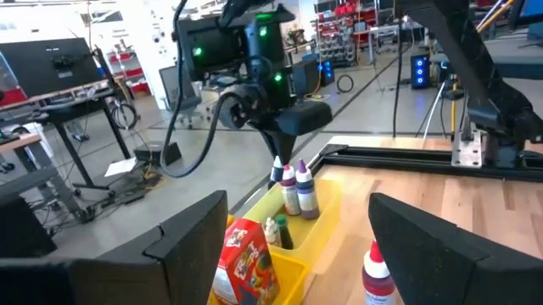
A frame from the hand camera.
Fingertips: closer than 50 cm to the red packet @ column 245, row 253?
Yes.
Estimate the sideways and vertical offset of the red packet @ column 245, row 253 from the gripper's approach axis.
Left 4.4 cm / down 16.2 cm.
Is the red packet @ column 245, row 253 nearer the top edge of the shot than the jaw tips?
No.
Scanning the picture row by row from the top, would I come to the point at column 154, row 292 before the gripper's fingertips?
No.
